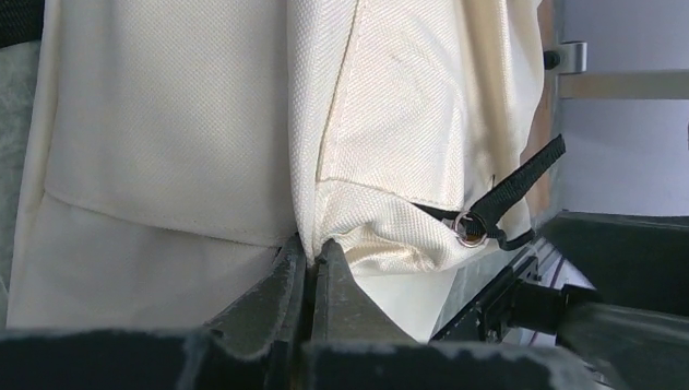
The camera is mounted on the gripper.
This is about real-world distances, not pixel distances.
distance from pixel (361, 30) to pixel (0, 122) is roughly 16.1 cm
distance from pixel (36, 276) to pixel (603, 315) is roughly 20.4 cm
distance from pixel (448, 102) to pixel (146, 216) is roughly 10.8 cm
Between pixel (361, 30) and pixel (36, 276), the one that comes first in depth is pixel (361, 30).
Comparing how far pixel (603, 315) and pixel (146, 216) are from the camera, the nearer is pixel (603, 315).
